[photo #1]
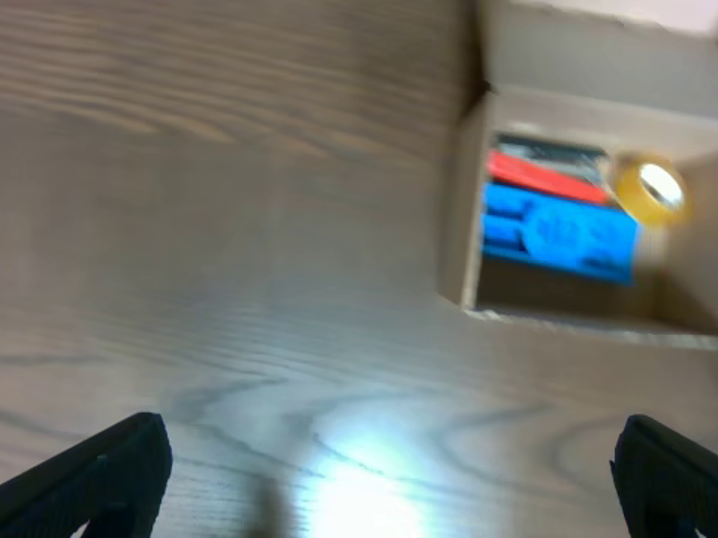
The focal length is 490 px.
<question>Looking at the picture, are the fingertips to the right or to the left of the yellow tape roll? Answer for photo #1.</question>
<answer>left</answer>
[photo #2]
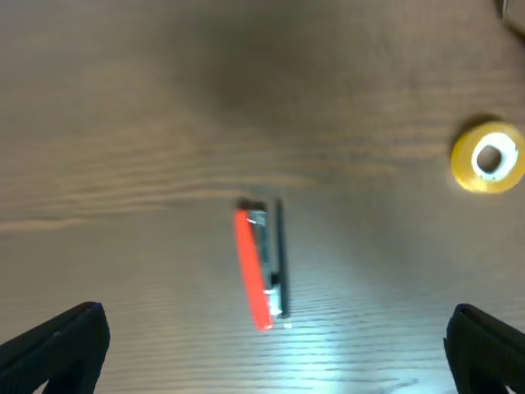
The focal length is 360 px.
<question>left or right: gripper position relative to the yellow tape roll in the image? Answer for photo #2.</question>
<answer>left</answer>
